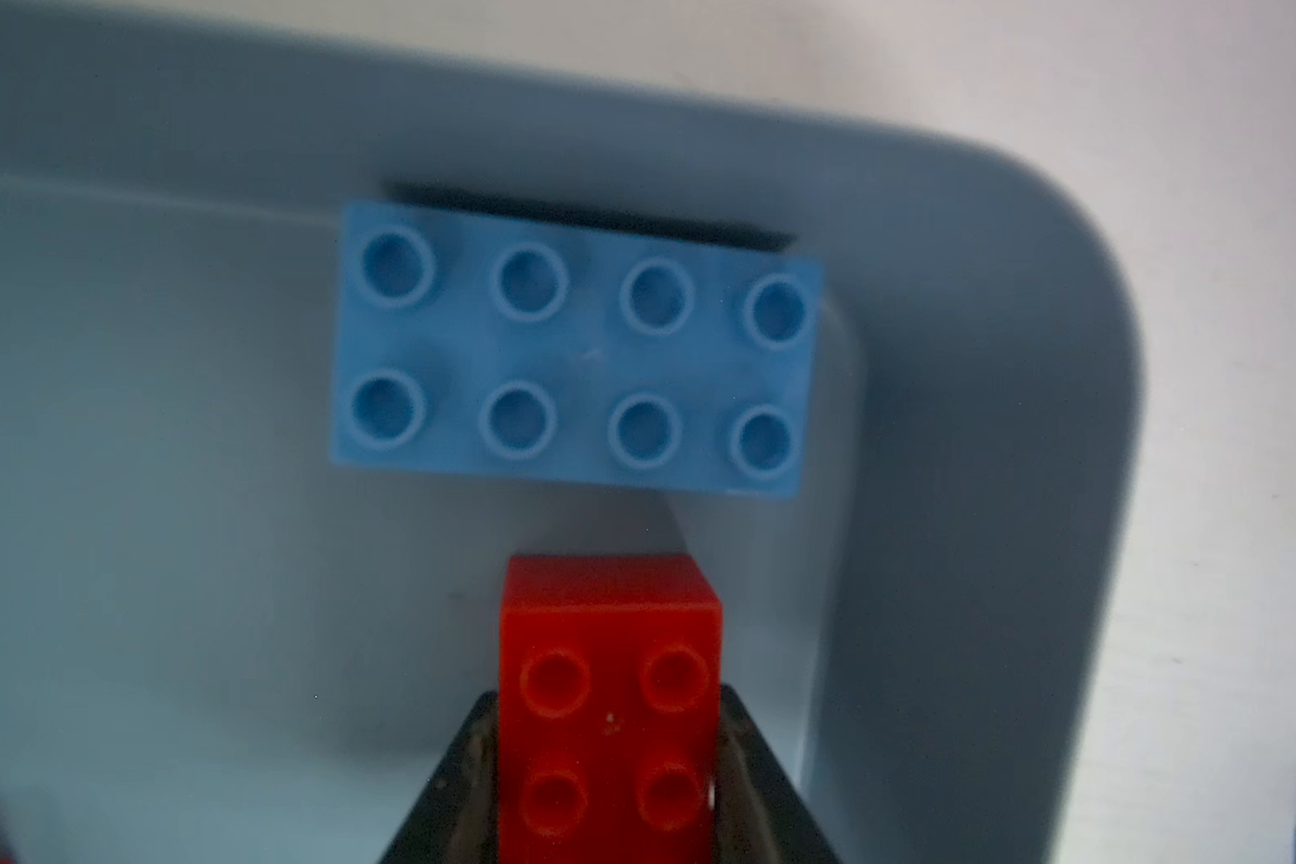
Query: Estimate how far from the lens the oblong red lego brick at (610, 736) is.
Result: around 8.0 centimetres
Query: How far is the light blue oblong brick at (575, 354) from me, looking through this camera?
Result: around 7.2 centimetres
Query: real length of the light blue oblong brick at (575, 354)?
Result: around 6.2 centimetres
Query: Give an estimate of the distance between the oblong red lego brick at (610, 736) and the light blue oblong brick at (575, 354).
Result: around 5.1 centimetres
